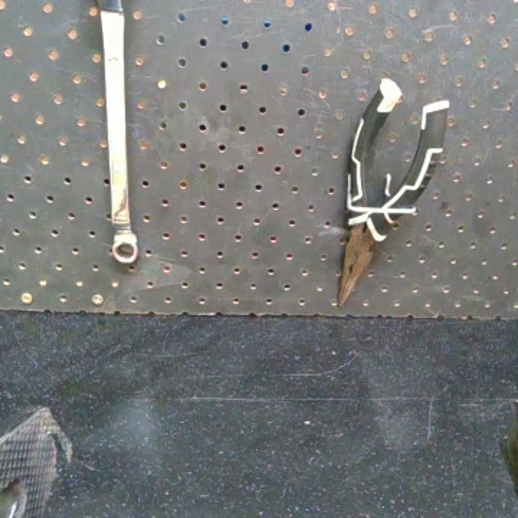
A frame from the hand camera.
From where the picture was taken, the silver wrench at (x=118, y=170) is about 0.311 metres away.
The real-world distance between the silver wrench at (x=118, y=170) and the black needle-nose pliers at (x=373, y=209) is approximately 0.176 metres.
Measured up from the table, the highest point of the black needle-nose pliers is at 0.172 metres.
